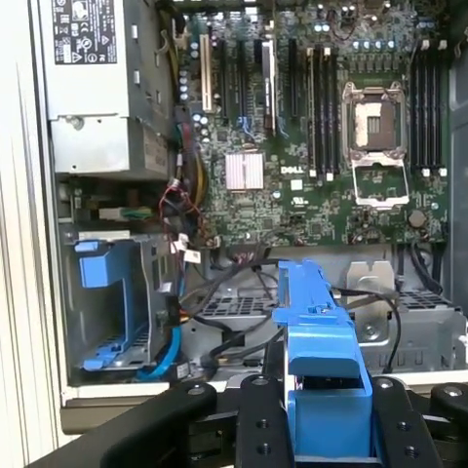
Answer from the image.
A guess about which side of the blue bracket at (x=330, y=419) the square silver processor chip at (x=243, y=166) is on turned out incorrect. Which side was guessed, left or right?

Right

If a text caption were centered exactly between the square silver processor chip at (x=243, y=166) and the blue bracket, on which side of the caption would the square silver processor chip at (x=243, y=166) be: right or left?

Left

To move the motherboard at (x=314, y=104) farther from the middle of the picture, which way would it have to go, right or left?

Right

